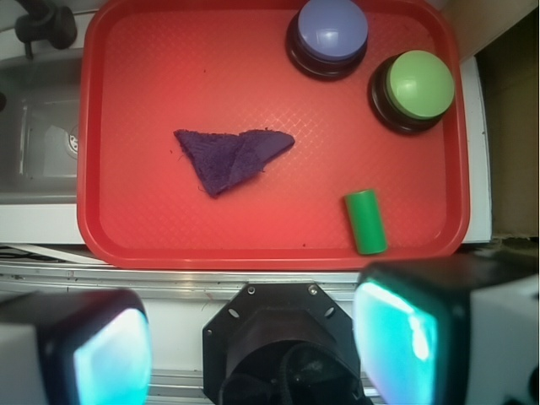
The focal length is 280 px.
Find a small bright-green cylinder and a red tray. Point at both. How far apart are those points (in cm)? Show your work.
Small bright-green cylinder: pixel (364, 221), depth ≈ 26.7 cm
Red tray: pixel (170, 76), depth ≈ 29.3 cm
Gap across the image ≈ 25.0 cm
Depth gap = 29.3 - 26.7 = 2.6 cm
Total distance = √(gap across the image² + depth gap²) = √(25.0² + 2.6²) = 25.1 cm
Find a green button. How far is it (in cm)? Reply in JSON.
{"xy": [419, 84], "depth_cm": 25.8}
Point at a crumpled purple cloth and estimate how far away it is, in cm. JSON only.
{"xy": [232, 155], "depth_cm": 26.9}
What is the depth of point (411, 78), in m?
0.26
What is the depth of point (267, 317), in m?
0.24
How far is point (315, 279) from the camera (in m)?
0.28
